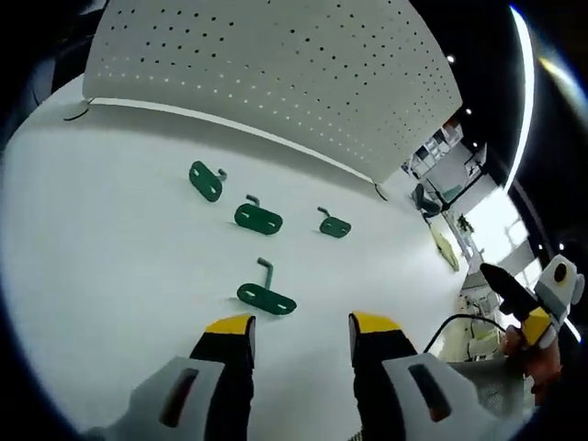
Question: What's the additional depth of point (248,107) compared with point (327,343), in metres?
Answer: 0.102

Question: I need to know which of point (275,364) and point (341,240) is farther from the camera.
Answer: point (341,240)

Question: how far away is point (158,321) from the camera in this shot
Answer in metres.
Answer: 0.088

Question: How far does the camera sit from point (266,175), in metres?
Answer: 0.242

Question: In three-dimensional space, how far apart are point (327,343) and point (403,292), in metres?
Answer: 0.190

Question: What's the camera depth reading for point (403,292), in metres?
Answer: 0.271

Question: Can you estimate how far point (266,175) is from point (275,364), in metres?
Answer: 0.210

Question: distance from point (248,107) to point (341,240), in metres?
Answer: 0.239

